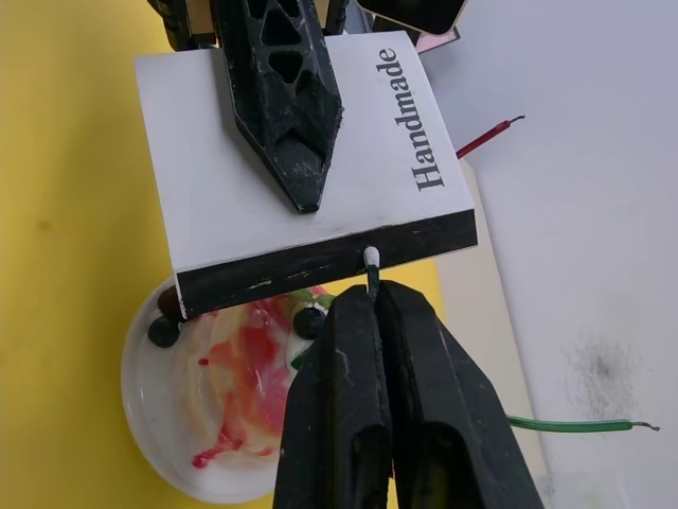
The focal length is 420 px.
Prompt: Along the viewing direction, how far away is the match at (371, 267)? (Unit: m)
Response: 0.106

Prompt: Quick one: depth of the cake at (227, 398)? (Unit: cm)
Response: 19.2

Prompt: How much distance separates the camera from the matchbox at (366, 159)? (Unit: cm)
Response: 11.3

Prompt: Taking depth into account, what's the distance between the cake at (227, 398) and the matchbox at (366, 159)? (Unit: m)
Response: 0.136

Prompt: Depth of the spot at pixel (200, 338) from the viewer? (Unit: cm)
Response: 20.7

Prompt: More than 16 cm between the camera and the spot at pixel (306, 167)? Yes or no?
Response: no

